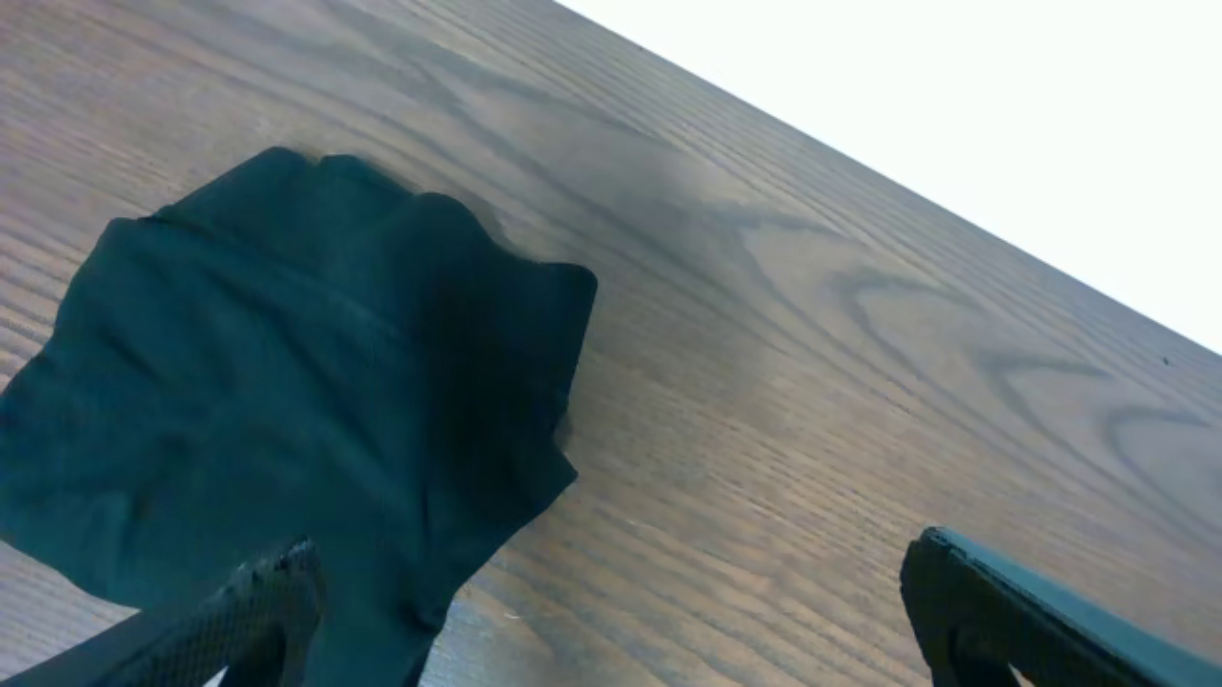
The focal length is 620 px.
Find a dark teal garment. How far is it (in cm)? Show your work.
Location: (294, 380)
Opposite edges: (69, 289), (519, 527)
Span in the image = √((519 - 69)² + (527 - 289)²) = 509 px
Physical span ≈ 19.6 cm
Depth = focal length × physical span / span in the image = 620 × 19.6 / 509 = 23.9 cm
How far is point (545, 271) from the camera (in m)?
0.296
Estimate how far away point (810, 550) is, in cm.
32.6
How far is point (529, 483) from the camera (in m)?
0.272
